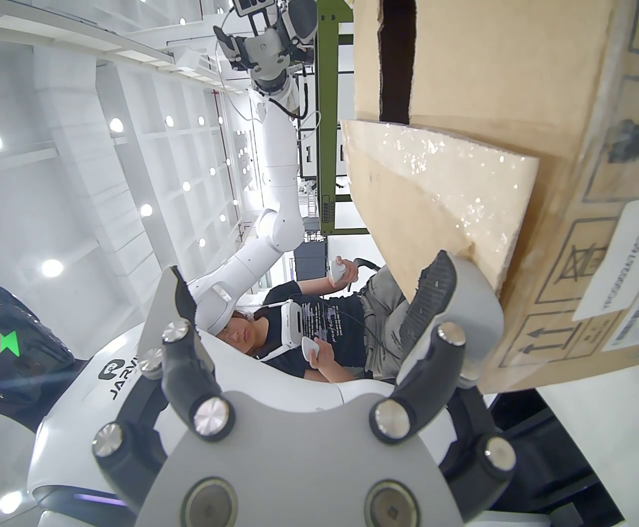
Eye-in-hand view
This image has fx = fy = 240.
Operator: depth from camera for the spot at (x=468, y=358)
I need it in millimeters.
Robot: roughly 77 mm
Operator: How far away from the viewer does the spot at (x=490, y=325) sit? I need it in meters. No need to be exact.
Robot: roughly 0.08 m
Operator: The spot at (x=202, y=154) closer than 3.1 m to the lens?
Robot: no
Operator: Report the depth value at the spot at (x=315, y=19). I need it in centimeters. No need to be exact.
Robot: roughly 31 cm
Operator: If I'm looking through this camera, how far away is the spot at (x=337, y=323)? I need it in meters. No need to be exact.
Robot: roughly 0.85 m
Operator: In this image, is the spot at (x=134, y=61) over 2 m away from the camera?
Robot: yes
